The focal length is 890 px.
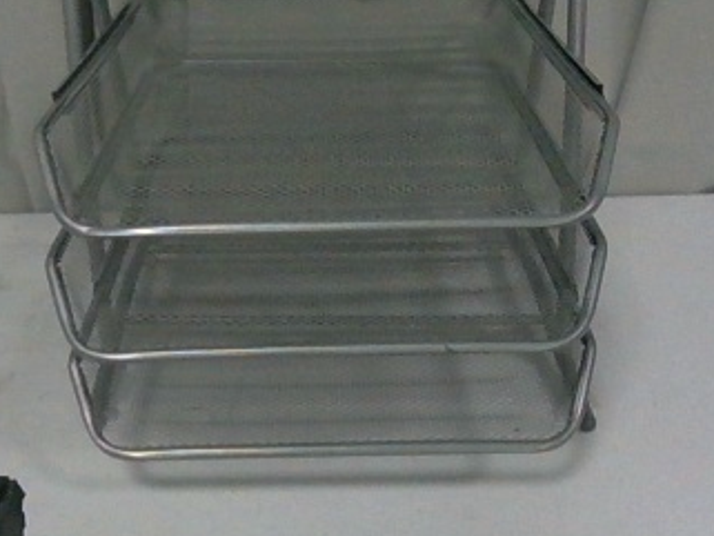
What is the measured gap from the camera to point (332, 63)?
66.5cm

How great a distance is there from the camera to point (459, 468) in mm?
474

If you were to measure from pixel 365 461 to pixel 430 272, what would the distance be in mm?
187

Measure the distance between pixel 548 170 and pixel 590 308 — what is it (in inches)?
3.33

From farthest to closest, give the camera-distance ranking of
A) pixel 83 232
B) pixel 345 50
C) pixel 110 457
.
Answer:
pixel 345 50 > pixel 110 457 > pixel 83 232

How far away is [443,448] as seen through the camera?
465 millimetres

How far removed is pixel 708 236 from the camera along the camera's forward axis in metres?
0.696

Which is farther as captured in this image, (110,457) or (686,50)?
(686,50)

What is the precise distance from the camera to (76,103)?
17.36 inches

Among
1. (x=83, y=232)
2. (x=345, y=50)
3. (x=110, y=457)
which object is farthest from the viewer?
(x=345, y=50)

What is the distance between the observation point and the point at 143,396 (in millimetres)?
505

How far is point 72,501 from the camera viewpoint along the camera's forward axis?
1.451 ft

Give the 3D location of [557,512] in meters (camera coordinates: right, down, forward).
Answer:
(0.099, 0.122, 0.450)

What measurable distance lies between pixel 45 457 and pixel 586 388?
0.284 meters

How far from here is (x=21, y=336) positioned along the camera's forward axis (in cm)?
56.3

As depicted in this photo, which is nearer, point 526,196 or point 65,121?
point 65,121

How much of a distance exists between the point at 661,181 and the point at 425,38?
230mm

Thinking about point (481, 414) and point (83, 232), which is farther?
point (481, 414)

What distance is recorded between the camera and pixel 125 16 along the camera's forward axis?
564 mm

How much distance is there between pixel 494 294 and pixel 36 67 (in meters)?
0.365

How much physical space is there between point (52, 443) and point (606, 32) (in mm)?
478

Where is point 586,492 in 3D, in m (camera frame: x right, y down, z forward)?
(0.116, 0.115, 0.462)

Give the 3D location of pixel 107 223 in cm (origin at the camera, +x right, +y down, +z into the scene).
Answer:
(-11.1, -2.0, 38.8)
